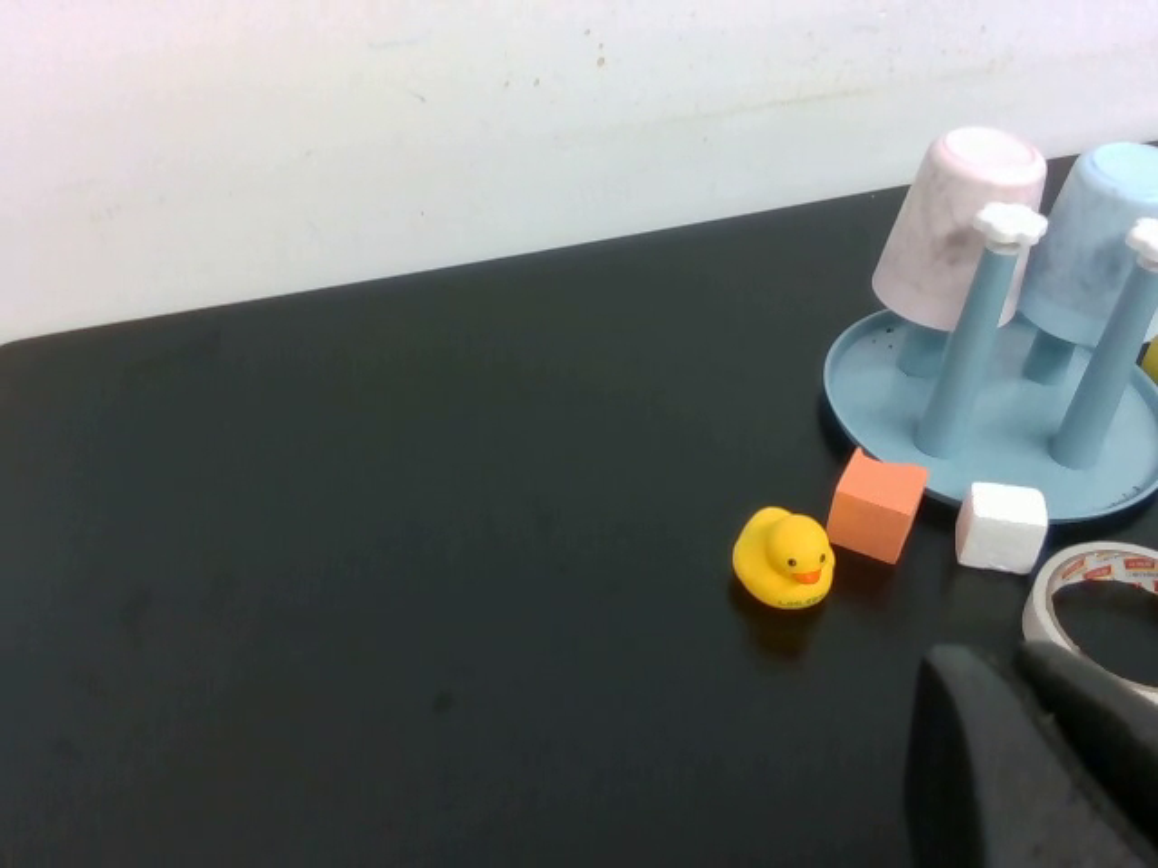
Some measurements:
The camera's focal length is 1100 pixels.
To close the gap between the tape roll at pixel (1095, 561) and the yellow duck at pixel (782, 556) by moving only the tape roll at pixel (1095, 561), which way should the arm slide it in the image, left or right?

left

Would pushing the yellow duck at pixel (782, 556) toward the tape roll at pixel (1095, 561) send it rightward in this image?

yes

